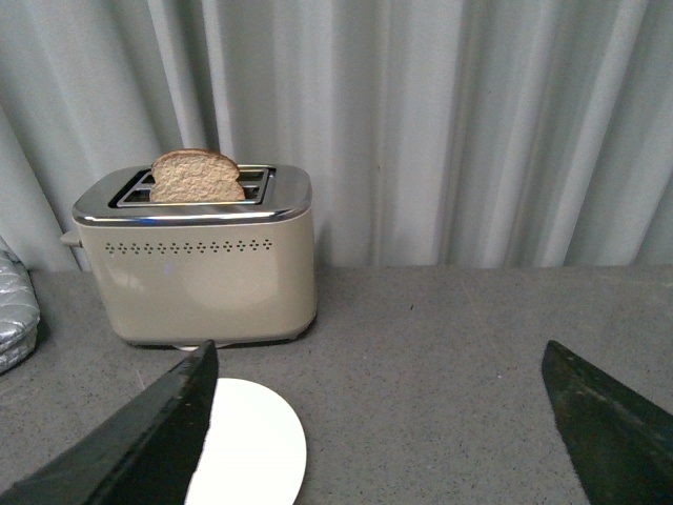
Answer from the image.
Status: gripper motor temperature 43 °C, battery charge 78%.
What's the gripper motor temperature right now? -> The gripper motor temperature is 43 °C.
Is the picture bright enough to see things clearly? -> Yes, it's well lit
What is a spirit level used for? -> Checking whether a surface is level
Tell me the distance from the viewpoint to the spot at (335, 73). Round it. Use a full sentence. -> From the viewpoint of this photo, the spot at (335, 73) is 21 in away.
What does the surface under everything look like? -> A flat, speckled grey surface
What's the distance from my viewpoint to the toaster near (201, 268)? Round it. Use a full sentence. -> The toaster near (201, 268) appears at a camera distance of 17 in.
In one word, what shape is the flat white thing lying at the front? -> Round
